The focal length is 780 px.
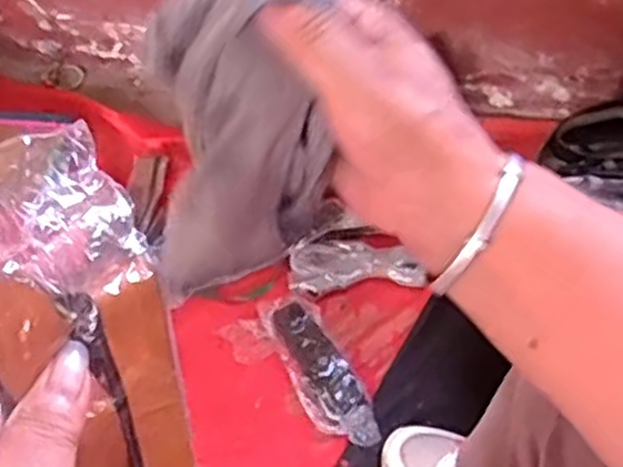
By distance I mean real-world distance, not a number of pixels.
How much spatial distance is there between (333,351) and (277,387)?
7.8 centimetres

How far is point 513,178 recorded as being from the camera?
31.2 cm

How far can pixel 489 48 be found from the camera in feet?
3.461

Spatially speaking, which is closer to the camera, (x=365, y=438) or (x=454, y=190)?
(x=454, y=190)

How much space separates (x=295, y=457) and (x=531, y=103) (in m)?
0.592

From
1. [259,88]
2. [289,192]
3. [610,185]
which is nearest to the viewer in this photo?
[259,88]

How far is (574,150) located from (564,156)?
12 mm

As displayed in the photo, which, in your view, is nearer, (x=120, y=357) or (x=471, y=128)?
(x=120, y=357)

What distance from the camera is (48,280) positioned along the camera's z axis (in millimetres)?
247

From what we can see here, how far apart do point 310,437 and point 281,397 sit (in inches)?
2.41

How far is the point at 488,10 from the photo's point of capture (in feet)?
3.301

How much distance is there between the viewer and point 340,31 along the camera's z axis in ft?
0.991

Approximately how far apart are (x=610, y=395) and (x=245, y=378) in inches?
24.73

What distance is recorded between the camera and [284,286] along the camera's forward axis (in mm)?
963

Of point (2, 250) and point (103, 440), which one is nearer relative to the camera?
point (2, 250)

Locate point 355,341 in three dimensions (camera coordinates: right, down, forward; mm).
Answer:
(50, 124, 908)

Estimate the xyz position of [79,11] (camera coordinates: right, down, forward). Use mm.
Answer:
(-343, -328, 1139)

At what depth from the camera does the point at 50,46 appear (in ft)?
3.924

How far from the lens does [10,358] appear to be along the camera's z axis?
0.242 metres

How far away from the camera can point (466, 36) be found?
41.25 inches

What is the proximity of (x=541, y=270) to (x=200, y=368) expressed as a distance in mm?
662

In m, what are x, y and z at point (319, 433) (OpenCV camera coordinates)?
(0.008, 0.220, 0.859)

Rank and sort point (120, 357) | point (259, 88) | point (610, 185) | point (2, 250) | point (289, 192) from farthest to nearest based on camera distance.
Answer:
point (610, 185)
point (289, 192)
point (259, 88)
point (120, 357)
point (2, 250)
